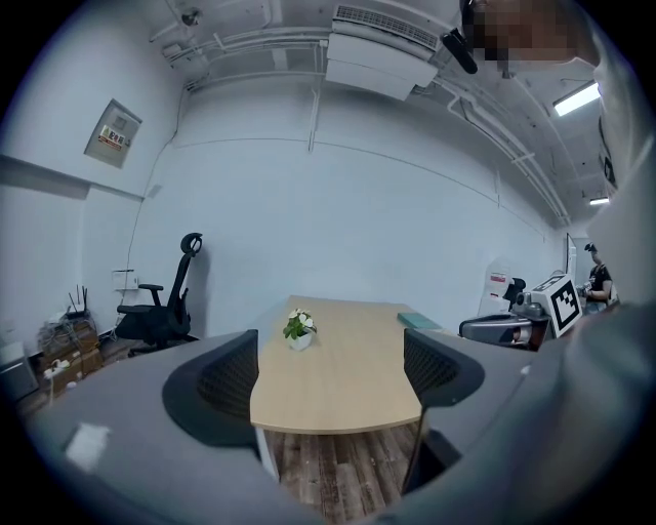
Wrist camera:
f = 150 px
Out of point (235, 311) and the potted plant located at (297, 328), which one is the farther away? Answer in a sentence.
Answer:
Between point (235, 311) and the potted plant located at (297, 328), the greater distance from the camera belongs to point (235, 311).
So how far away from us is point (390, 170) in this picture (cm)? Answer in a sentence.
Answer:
From the viewpoint of this photo, point (390, 170) is 126.0 centimeters away.
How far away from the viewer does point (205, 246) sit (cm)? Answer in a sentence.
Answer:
Point (205, 246) sits 114.9 centimeters from the camera.
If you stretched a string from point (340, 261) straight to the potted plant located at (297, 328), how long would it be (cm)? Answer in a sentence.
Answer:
distance from point (340, 261) to the potted plant located at (297, 328) is roughly 82.3 centimeters
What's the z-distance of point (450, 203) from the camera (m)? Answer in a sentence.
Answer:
In camera coordinates, point (450, 203) has a depth of 1.331 meters.
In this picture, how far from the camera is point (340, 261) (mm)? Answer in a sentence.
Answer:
The depth of point (340, 261) is 1256 millimeters.
